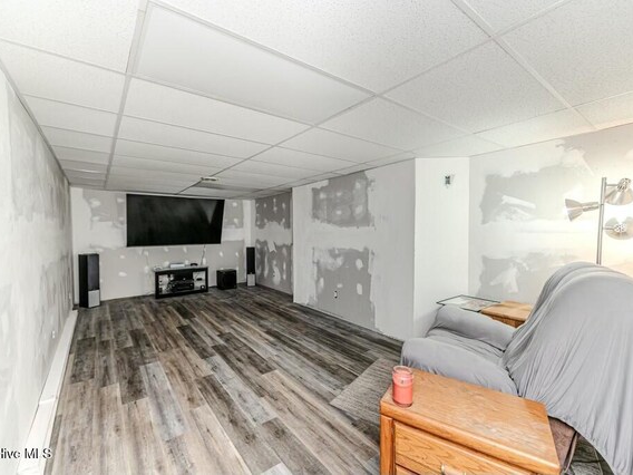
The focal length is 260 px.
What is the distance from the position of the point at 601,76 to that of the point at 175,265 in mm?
6862

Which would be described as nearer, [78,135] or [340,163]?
[78,135]

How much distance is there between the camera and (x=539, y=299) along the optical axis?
6.40 feet

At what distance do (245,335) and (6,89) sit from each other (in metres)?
3.25

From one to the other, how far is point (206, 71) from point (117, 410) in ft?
8.54

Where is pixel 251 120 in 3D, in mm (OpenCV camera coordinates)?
(-519, -913, 2042)

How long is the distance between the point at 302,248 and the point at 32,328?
374 cm

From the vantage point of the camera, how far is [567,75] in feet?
5.14

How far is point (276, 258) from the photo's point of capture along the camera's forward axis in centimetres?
653

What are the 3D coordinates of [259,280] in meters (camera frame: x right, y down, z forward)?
(-1.59, 1.16, 7.10)

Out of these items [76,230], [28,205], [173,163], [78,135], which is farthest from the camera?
[76,230]

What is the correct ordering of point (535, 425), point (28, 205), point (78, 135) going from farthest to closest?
point (78, 135), point (28, 205), point (535, 425)

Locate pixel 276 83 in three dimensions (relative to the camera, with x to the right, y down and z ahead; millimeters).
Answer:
(-238, -905, 1535)

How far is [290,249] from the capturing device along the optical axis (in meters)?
6.14

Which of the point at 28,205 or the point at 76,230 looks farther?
the point at 76,230

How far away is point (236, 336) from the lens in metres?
3.63

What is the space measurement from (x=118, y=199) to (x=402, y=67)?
6.19m

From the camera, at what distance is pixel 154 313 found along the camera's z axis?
454 cm

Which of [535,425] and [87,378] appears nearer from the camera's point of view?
[535,425]

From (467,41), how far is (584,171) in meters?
2.35

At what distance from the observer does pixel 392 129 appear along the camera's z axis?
2.33 meters

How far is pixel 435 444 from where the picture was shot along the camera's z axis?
1140mm

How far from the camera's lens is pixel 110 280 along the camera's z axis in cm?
535
